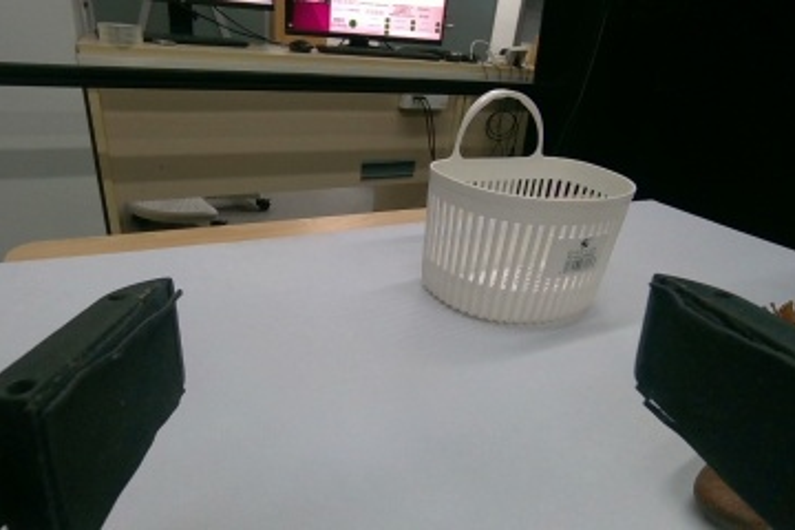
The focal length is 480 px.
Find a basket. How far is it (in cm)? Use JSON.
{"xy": [524, 215], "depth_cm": 31.4}
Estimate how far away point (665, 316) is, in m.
0.08
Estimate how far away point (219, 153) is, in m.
1.44
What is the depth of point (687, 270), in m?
0.47
